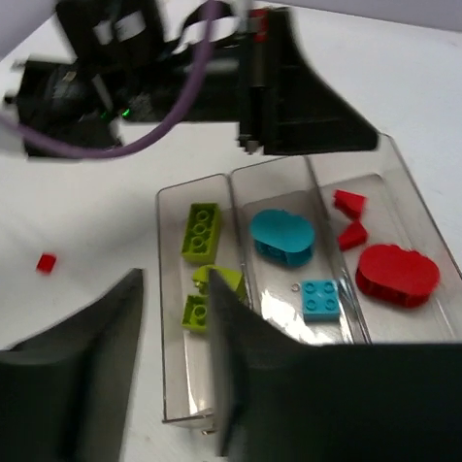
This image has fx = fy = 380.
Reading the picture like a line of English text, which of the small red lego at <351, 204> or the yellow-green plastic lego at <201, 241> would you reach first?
the yellow-green plastic lego
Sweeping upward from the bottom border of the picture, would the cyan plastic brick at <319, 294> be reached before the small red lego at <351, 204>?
yes
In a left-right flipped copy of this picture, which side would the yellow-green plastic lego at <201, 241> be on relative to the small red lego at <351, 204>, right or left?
right
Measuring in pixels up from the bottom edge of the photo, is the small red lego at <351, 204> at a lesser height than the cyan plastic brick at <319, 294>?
no
